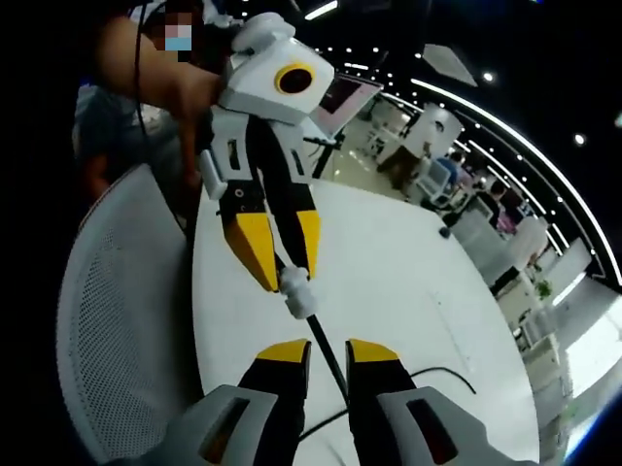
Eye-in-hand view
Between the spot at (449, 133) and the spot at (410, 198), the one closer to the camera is the spot at (410, 198).
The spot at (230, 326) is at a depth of 26.1 cm.
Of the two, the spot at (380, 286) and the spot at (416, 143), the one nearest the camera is the spot at (380, 286).
